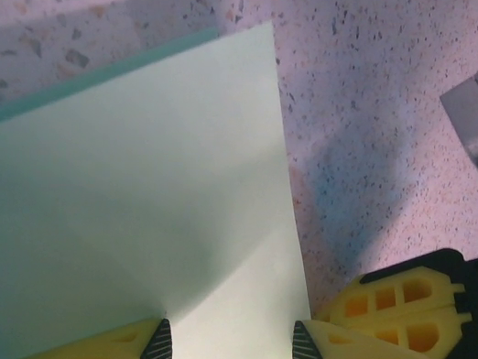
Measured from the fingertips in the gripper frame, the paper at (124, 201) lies 27 mm to the left, 34 mm up and 11 mm forward.
